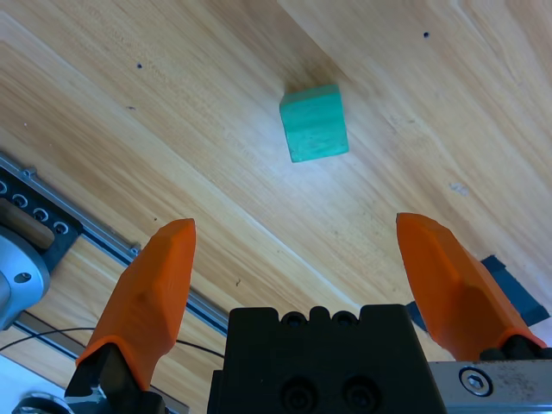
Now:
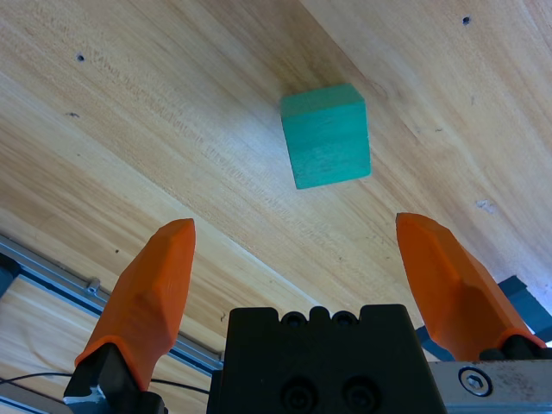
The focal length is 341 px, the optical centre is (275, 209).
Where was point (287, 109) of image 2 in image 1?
[285, 101]
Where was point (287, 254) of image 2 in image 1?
[291, 226]
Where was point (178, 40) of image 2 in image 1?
[209, 52]
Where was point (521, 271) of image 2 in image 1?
[498, 251]
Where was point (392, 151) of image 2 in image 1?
[374, 138]
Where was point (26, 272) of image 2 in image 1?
[86, 231]
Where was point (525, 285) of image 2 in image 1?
[504, 265]
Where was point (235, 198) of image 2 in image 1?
[249, 176]
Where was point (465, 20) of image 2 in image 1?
[425, 34]
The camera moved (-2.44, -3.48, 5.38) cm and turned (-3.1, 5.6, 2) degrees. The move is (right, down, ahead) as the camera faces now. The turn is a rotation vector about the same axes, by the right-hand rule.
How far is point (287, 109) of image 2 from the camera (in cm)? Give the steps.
Same point in image 1: (285, 101)
Lens distortion: small
Corrected for the turn = (285, 101) rotated by (3.1, -5.6, -2) degrees = (247, 80)
Parallax in x = 247 - 287 = -40 px
Pixels from centre = 247 - 275 = -28 px
Depth = (focal length * move right - pixels from centre * move ahead) / parallax = (341 * (-2.44) - (-28) * 5.38) / (-40) = (-832.04 - (-150.64)) / (-40) = -681.4 / (-40) = 17.0 cm
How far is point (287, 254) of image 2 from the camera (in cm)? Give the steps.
Same point in image 1: (291, 226)
Lens distortion: small
Corrected for the turn = (291, 226) rotated by (3.1, -5.6, -2) degrees = (258, 208)
Parallax in y = 208 - 254 = -46 px
Pixels from centre = 208 - 209 = -1 px
Depth = (focal length * move down - pixels from centre * move ahead) / parallax = (341 * (-3.48) - (-1) * 5.38) / (-46) = (-1186.68 - (-5.38)) / (-46) = -1181.3 / (-46) = 25.7 cm
